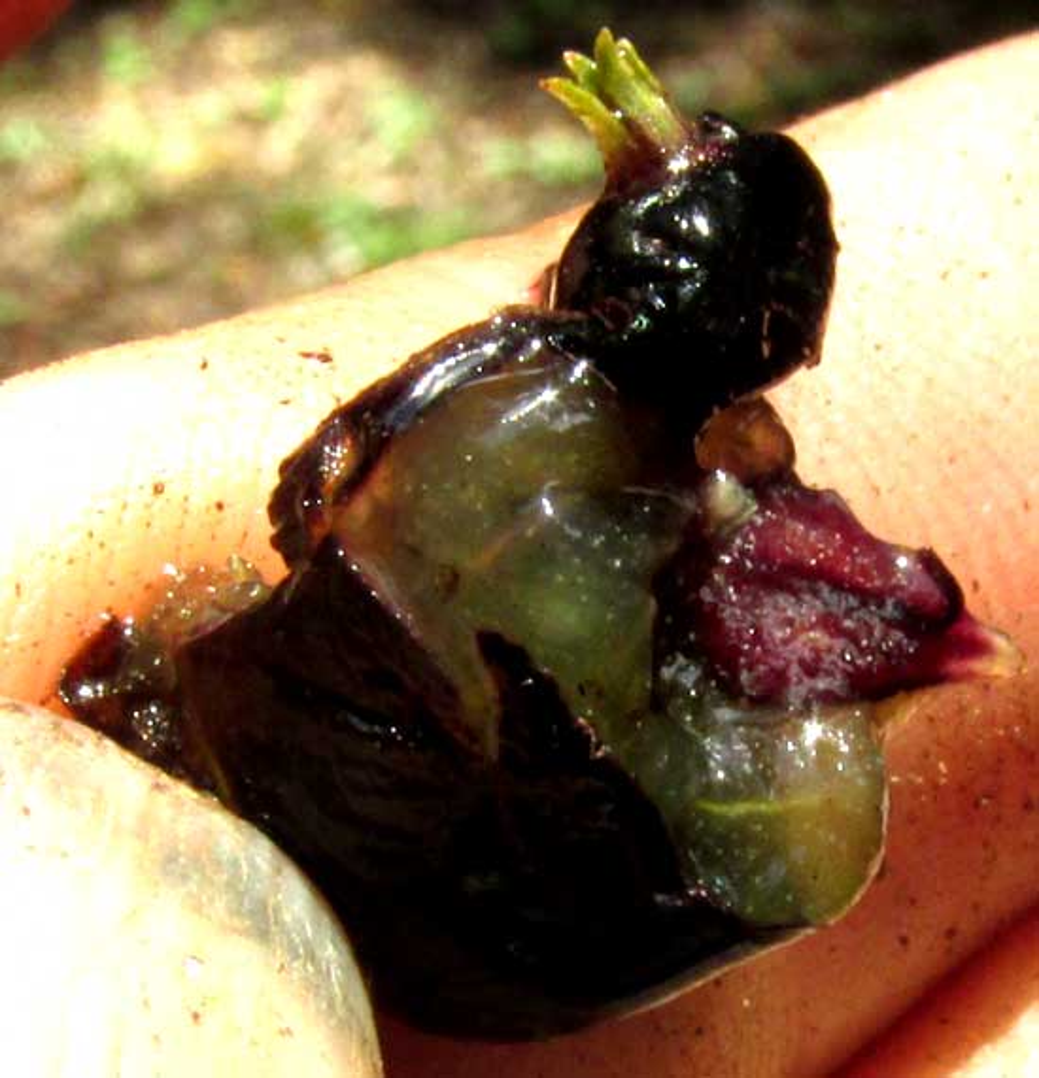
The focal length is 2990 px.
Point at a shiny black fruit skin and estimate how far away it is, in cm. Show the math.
Location: (450, 818)
Edges: (218, 631), (665, 993)
Apparent size = sqrt((665 - 218)^2 + (993 - 631)^2) = 575 px
True size ≈ 1.2 cm
Distance from the camera = focal length * true size / apparent size = 2990 * 1.2 / 575 = 6.2 cm
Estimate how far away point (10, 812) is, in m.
0.06
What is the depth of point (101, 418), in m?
0.08
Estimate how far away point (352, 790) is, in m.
0.07
